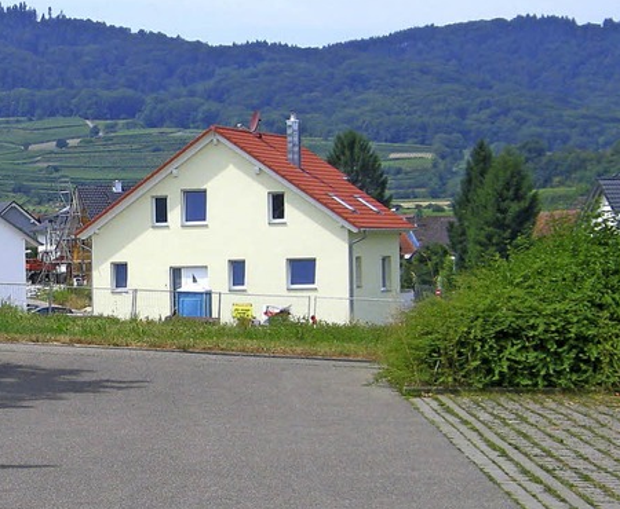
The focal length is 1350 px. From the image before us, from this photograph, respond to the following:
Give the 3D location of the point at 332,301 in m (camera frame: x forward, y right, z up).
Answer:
(44.81, 0.75, -1.57)

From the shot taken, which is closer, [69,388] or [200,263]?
[69,388]

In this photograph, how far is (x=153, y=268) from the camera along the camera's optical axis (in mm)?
51591

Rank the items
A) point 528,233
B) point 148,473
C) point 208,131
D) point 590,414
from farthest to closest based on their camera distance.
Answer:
point 208,131 > point 528,233 > point 590,414 > point 148,473

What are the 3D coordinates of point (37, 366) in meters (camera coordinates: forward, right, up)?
(20.22, -4.08, -1.69)

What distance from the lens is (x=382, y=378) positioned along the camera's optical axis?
1899cm

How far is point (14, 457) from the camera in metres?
10.9

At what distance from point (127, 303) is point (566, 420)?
3571cm

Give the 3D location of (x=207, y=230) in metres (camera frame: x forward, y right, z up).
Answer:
(50.83, -3.86, 0.91)

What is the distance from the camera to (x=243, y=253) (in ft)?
166

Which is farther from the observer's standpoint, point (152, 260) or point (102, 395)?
point (152, 260)

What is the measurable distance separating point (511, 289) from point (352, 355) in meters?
6.60

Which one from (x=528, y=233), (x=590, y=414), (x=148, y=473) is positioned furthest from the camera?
(x=528, y=233)

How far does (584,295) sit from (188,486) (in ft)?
30.4

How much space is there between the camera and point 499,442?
1225cm

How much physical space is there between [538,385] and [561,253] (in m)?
2.37

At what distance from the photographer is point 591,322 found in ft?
57.1

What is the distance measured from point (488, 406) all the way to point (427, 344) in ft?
6.42

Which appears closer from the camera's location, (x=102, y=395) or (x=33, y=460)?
(x=33, y=460)

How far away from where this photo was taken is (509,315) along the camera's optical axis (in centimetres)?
1725

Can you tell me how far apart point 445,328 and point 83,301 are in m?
35.0

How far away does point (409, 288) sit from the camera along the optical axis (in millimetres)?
67504

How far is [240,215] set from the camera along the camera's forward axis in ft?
165
